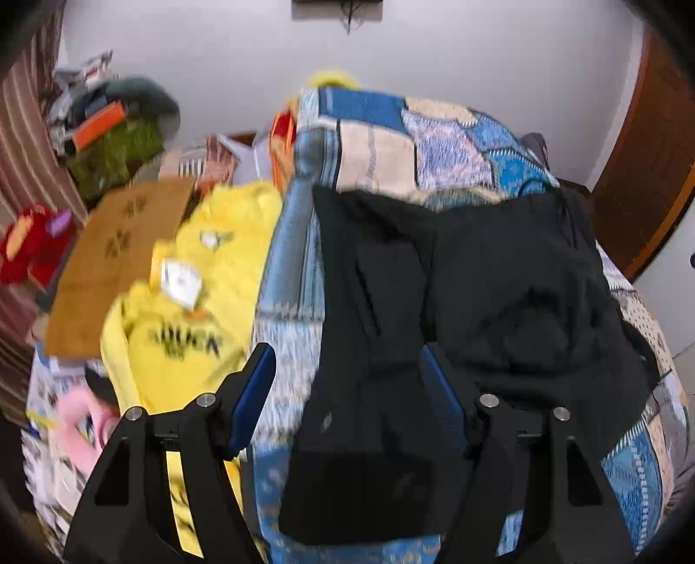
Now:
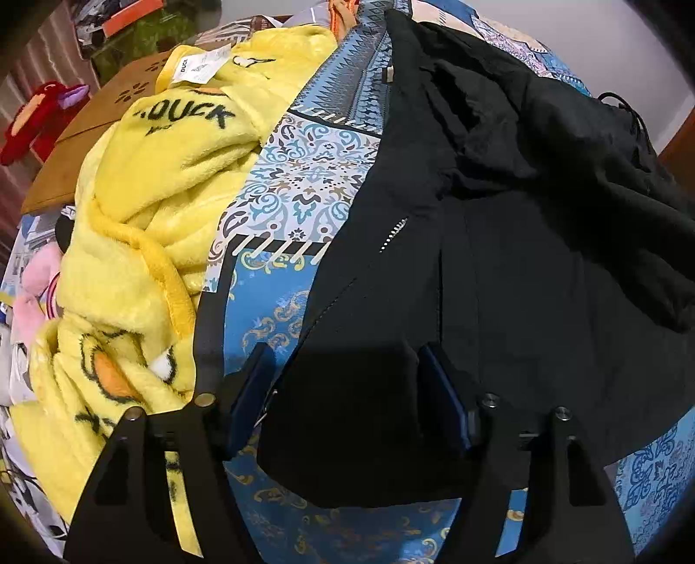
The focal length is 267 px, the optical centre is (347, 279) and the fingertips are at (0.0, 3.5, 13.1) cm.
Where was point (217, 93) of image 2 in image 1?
[203, 314]
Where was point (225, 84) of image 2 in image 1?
[205, 297]
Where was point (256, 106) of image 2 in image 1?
[233, 320]
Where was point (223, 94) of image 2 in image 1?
[208, 314]
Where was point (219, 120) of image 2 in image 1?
[215, 351]
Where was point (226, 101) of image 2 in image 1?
[213, 324]
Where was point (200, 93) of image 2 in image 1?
[192, 320]
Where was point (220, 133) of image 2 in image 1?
[218, 362]
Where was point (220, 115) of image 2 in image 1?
[214, 344]
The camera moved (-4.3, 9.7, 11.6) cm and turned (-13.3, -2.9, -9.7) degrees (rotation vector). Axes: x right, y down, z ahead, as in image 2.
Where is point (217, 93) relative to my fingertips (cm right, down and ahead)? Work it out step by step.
In image 1: (203, 314)
Lens distortion: too large to triangulate
Estimated depth ≈ 14.8 cm
Right of the camera ≈ -9.9 cm
Down from the camera ≈ -14.3 cm
From the fingertips = (right, down, depth) − fingertips = (-9.9, -14.3, 14.8) − (0.0, 3.5, 13.1) = (-9.9, -17.8, 1.7) cm
If I closed now, would that point be between the fingertips? no
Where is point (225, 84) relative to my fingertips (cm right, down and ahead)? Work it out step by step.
In image 1: (205, 297)
Lens distortion: too large to triangulate
Estimated depth ≈ 17.1 cm
Right of the camera ≈ -10.8 cm
Down from the camera ≈ -17.3 cm
From the fingertips = (right, down, depth) − fingertips = (-10.8, -17.3, 17.1) − (0.0, 3.5, 13.1) = (-10.8, -20.8, 4.0) cm
If I closed now, would that point be between the fingertips? no
